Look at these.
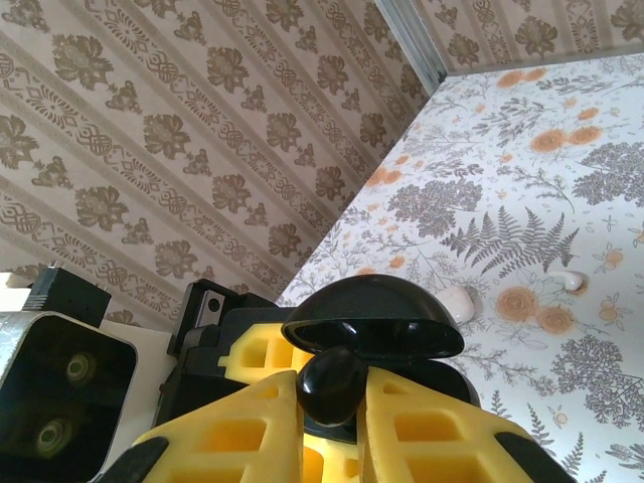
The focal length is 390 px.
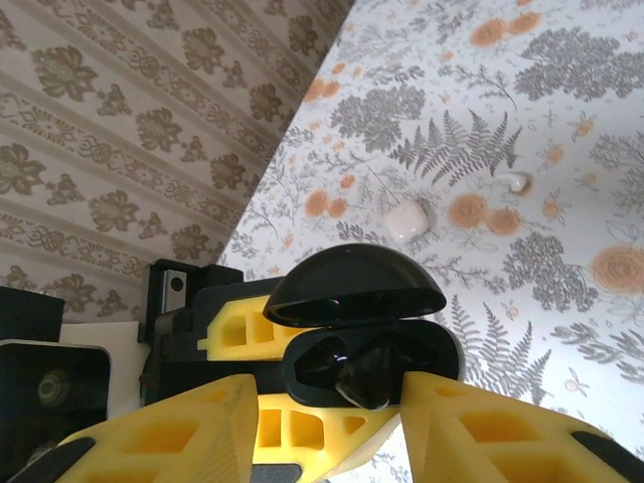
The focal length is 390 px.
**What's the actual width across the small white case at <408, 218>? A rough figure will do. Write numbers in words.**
Five centimetres.

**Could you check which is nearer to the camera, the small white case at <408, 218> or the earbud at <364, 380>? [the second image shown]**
The earbud.

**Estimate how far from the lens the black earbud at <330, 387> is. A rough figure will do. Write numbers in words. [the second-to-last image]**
Eight centimetres.

